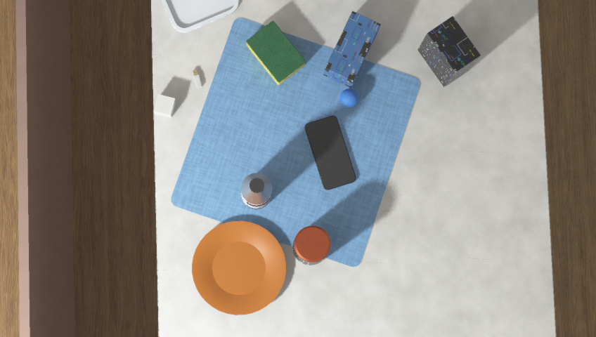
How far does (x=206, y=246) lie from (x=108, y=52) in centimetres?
95.2

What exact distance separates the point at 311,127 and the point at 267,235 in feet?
0.809

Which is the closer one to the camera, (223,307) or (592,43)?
(223,307)

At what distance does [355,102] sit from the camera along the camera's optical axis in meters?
3.181

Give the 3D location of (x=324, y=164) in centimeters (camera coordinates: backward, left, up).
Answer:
(-318.7, -5.5, 0.8)

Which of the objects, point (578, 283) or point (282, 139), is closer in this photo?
point (282, 139)

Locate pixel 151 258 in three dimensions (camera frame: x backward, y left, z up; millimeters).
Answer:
(-3867, 372, -229)

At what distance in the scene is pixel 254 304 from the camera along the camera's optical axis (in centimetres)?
314.1

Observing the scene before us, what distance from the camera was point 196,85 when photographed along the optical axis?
319.7 centimetres

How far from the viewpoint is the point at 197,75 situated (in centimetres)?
320.0

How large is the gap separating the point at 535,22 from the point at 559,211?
80.9 cm

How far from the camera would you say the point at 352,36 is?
3.152m

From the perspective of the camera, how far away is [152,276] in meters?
3.862

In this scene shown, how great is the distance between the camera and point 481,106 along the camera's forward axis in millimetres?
3223

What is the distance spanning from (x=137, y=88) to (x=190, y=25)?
2.397 ft

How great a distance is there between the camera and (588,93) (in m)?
3.960

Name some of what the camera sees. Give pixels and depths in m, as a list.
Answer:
- phone (330, 152): 3.190 m
- plate (239, 267): 3.158 m

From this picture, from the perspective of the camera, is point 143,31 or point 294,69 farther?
point 143,31
